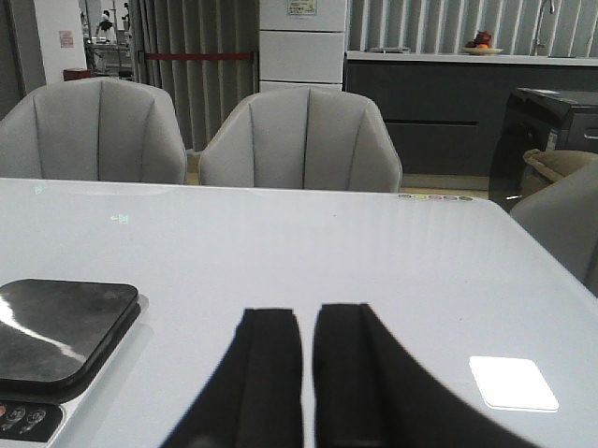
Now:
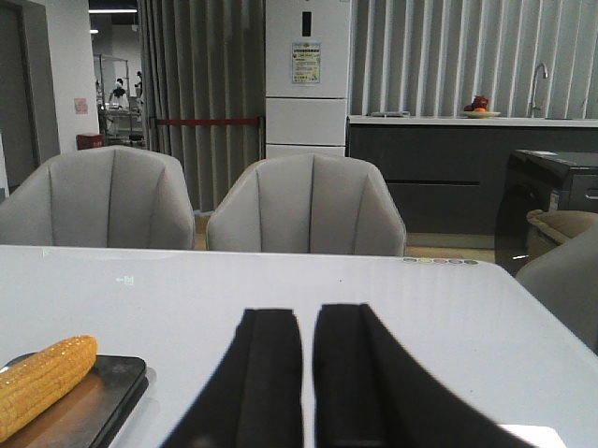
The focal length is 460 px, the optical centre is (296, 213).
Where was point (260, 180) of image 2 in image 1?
[253, 114]
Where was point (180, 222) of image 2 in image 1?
[172, 156]
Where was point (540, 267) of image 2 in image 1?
[535, 202]
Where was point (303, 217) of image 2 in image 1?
[298, 154]
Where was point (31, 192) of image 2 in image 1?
[16, 124]
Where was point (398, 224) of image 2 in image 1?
[394, 161]
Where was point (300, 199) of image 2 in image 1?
[295, 135]
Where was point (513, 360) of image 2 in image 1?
[503, 291]
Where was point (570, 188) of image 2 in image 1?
[569, 127]
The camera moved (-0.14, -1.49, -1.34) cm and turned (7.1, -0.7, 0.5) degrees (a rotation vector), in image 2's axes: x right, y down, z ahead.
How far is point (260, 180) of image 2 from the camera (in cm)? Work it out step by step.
Same point in image 1: (253, 114)
Lens distortion: small
With the camera's turn undone = (253, 114) rotated by (-7.1, 0.7, -0.5) degrees = (259, 173)
Disparity in y = 173 − 180 = -7 px, too small to triangulate
Estimated depth ≈ 116.4 cm
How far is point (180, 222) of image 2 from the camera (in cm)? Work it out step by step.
Same point in image 1: (172, 156)
Lens distortion: small
With the camera's turn undone = (172, 156) rotated by (-7.1, 0.7, -0.5) degrees = (179, 214)
Disparity in y = 214 − 222 = -8 px, too small to triangulate
Estimated depth ≈ 108.5 cm
